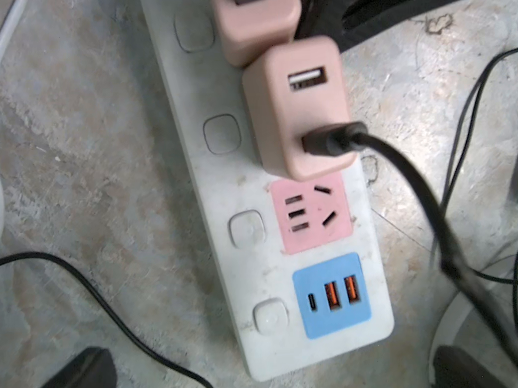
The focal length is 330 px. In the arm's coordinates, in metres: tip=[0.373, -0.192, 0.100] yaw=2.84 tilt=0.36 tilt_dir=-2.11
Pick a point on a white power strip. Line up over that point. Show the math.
White power strip: pixel (286, 289)
Spot straight below the gripper: (261, 273)
Gap right in the image: about 0.011 m
Gap up in the image: about -0.008 m
Image right, in the arm's axes = (cos(yaw), sin(yaw)) = (cos(2.84), sin(2.84)) = (-0.955, 0.297)
Image up, in the arm's axes = (-sin(yaw), cos(yaw)) = (-0.297, -0.955)
Move = gap right * image right + gap up * image up = 0.011 * (-0.955, 0.297) + (-0.008) * (-0.297, -0.955) = (-0.008, 0.011) m
Goal = tip + move = (0.373, -0.192) + (-0.008, 0.011) = (0.365, -0.181) m
Distance to move = sqrt((-0.008)^2 + 0.011^2) = 0.014 m
Lined up already (within 0.02 m)? 0.014 < 0.02, so yes
